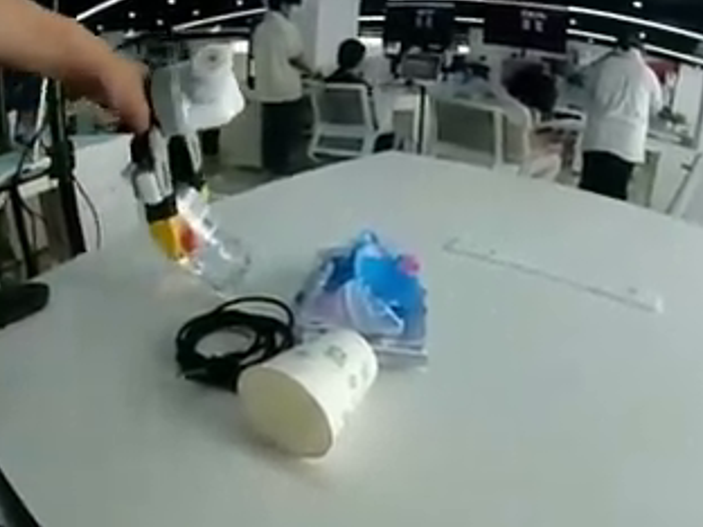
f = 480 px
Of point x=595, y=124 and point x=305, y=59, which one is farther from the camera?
Point x=305, y=59

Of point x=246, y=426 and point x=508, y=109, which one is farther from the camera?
Point x=508, y=109

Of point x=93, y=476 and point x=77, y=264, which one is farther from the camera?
Point x=77, y=264

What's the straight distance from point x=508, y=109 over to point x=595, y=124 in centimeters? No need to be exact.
68 cm

